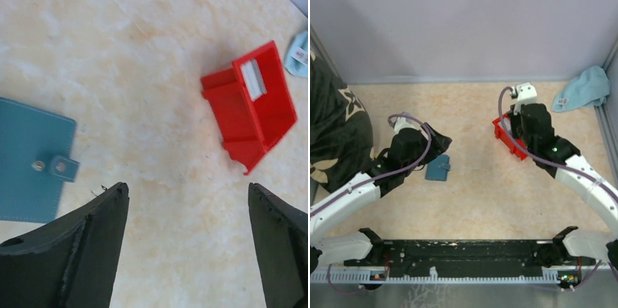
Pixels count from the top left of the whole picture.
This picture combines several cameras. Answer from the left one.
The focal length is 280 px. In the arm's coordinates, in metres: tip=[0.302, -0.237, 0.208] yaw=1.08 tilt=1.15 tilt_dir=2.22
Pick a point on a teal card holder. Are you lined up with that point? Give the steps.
Teal card holder: pixel (17, 161)
Where the gripper would land if lowered straight down: (64, 186)
Error right in the picture: about -0.050 m
Error up in the picture: about 0.023 m
Picture right, in the arm's axes = (cos(yaw), sin(yaw)) = (cos(1.08), sin(1.08)) = (0.471, 0.882)
Picture up, in the arm's axes = (-sin(yaw), cos(yaw)) = (-0.882, 0.471)
Move = error right * picture right + error up * picture up = -0.050 * (0.471, 0.882) + 0.023 * (-0.882, 0.471) = (-0.044, -0.033) m
Goal = tip + move = (0.302, -0.237) + (-0.044, -0.033) = (0.258, -0.270) m
Length of the move = sqrt((-0.044)^2 + (-0.033)^2) = 0.055 m
Lined up (within 0.02 m)? 0.055 >= 0.02, so no
